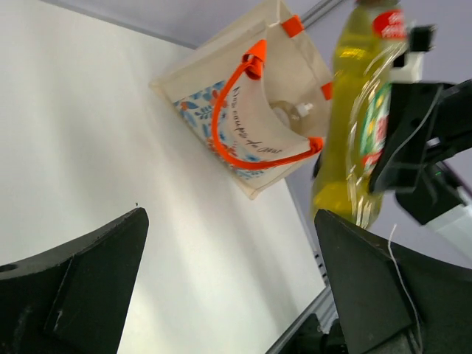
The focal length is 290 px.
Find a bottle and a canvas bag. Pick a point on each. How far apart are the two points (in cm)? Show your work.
Bottle: at (372, 40), depth ~ 20.8 cm
Canvas bag: at (222, 94), depth ~ 43.8 cm
Offset across the image ~ 12.5 cm
Depth offset = 43.8 - 20.8 = 23.0 cm
Distance = sqrt(offset across the image**2 + depth offset**2) = sqrt(12.5**2 + 23.0**2) = 26.2 cm
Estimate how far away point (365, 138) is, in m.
0.222
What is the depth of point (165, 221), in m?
0.489
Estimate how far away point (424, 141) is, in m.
0.258
